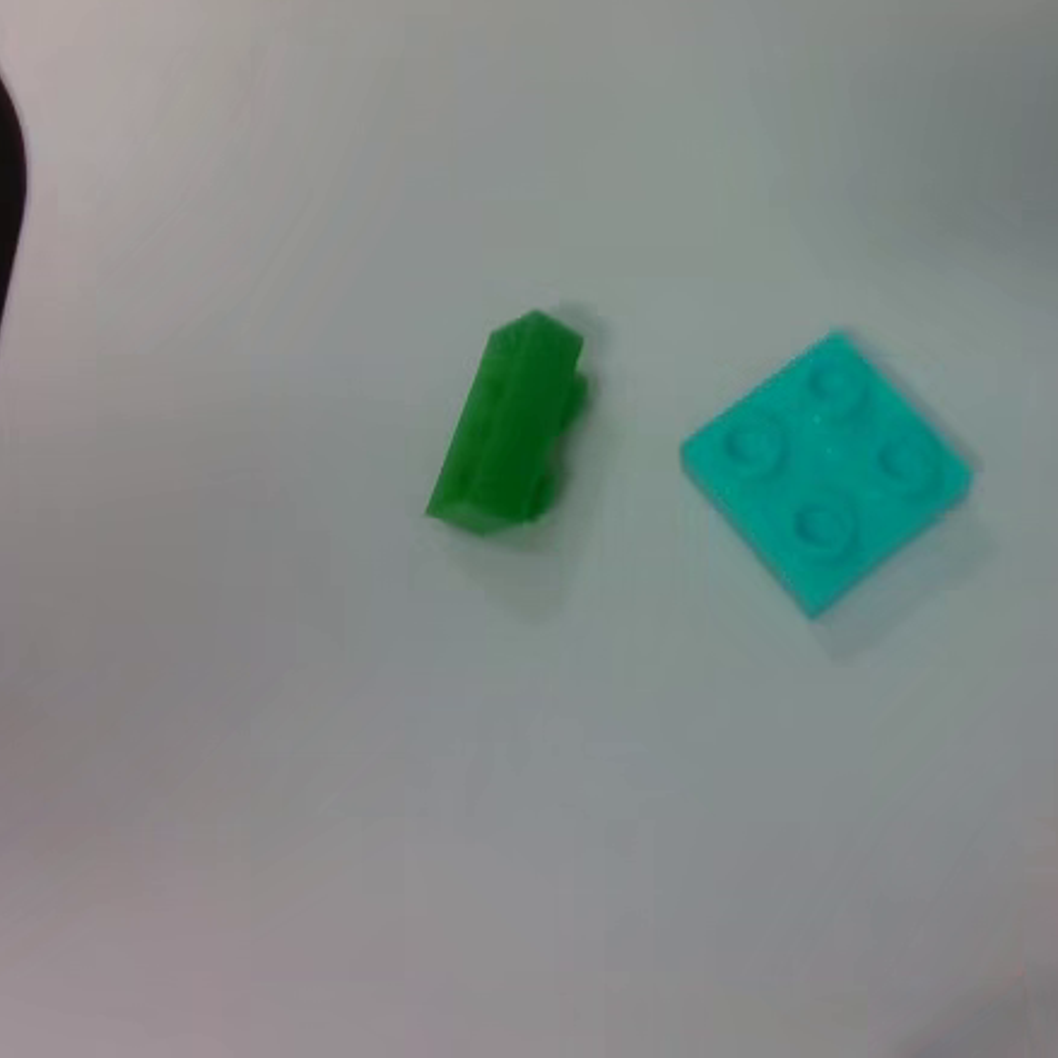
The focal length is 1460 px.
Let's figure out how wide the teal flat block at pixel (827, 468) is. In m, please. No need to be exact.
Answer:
0.03 m, roughly.
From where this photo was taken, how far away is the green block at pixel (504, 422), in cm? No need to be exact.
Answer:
21 cm, roughly.
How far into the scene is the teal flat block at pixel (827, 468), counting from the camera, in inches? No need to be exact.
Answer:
I'd estimate 9 in.
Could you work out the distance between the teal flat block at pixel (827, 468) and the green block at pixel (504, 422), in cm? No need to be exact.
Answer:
About 5 cm apart.
